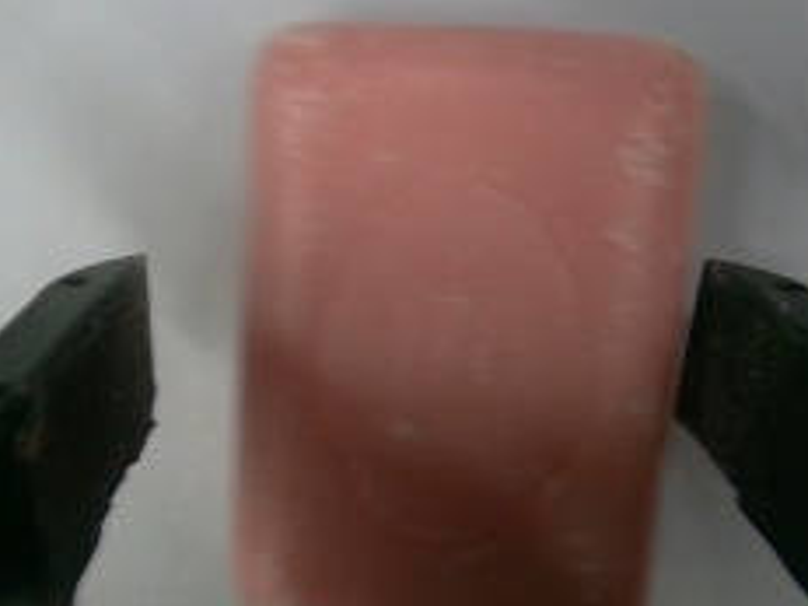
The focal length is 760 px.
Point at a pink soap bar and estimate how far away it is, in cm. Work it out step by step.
Pixel: (480, 155)
Edges: (246, 327), (676, 357)
Size in the image = √((676 − 246)² + (357 − 327)²) = 431 px
True size ≈ 5.0 cm
Distance = focal length × true size ÷ size in the image = 760 × 5.0 ÷ 431 = 8.8 cm
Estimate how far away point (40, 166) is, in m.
0.121
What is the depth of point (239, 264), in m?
0.120
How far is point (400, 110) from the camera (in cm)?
8.5
